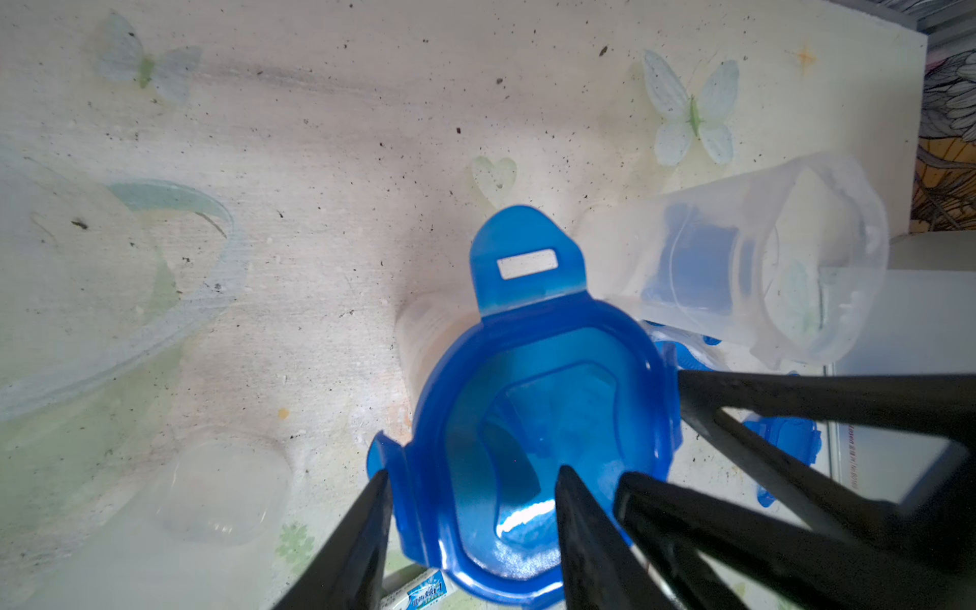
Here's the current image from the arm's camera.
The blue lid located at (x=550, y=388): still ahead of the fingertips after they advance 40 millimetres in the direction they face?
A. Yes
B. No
B.
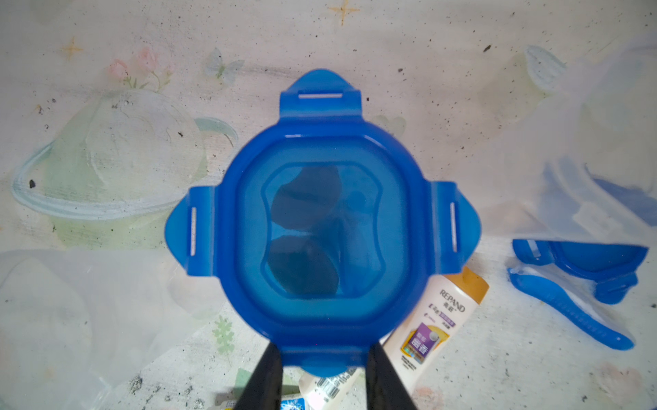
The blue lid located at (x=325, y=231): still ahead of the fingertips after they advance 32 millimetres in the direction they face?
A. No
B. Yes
A.
